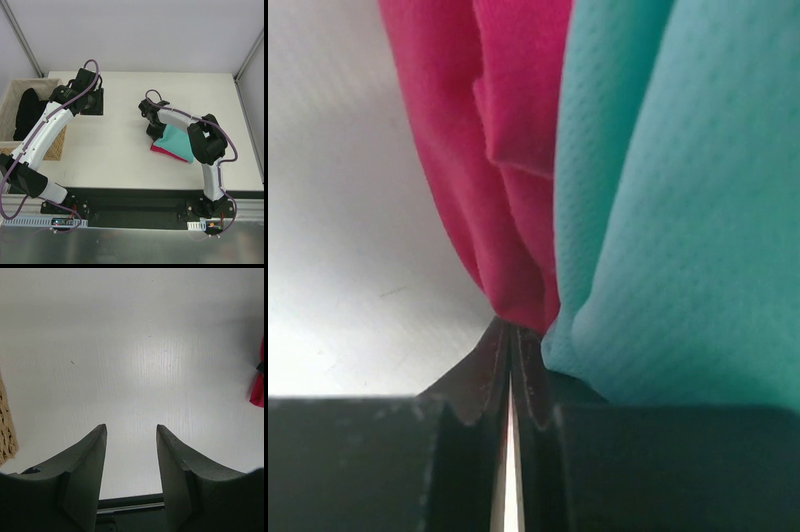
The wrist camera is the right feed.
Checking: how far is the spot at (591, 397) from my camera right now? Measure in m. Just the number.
0.080
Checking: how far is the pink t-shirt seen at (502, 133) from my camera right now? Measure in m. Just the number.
0.078
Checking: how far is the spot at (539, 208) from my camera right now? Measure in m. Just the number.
0.092
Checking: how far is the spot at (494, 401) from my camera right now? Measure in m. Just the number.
0.077
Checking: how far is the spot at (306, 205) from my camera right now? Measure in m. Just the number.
0.117
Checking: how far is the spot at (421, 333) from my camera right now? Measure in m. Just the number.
0.146
